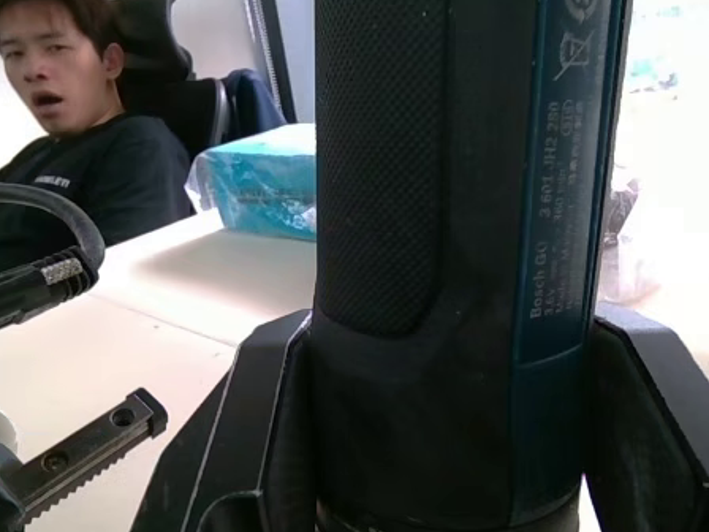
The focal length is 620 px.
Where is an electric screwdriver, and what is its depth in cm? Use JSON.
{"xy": [469, 43], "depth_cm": 5.9}
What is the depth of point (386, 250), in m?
0.068
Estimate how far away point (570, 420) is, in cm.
7.5
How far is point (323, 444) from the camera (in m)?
0.080
